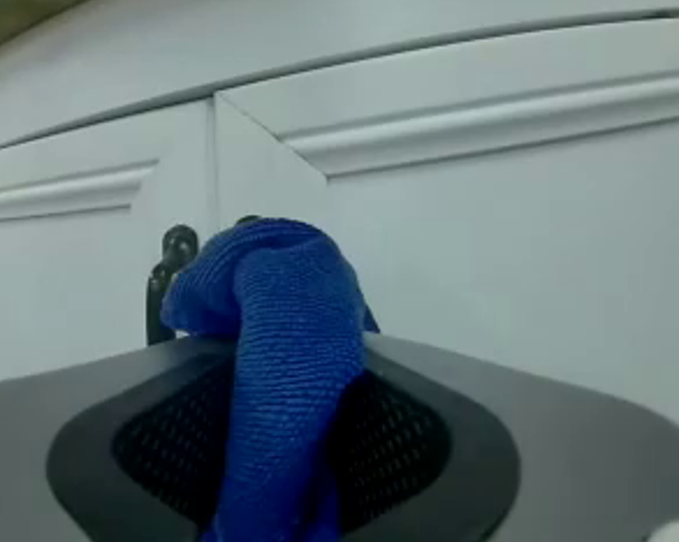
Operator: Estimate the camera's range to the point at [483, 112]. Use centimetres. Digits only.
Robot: 12.7
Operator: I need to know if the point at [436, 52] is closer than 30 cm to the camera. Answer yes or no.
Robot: yes
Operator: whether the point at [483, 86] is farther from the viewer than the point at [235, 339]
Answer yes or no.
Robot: yes
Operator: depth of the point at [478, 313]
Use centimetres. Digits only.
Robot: 13.9
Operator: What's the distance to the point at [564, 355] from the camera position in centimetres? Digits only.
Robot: 13.7
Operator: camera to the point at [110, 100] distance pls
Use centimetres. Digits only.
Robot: 14.5
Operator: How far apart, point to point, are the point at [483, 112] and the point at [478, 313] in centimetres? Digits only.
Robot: 7.9
